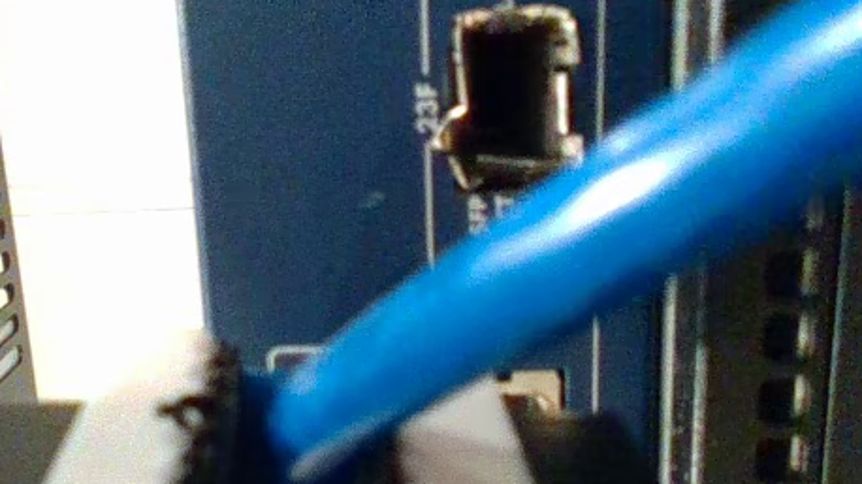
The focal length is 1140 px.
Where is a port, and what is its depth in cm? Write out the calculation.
Pixel: (507, 134)
Edge pixels: (503, 9), (509, 189)
Size in the image = √((509 - 503)² + (189 - 9)²) = 180 px
Real size ≈ 1.7 cm
Depth = focal length × real size / size in the image = 1140 × 1.7 / 180 = 10.8 cm
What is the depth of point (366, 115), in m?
0.11
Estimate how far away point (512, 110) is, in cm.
10.9
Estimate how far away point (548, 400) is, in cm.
11.8
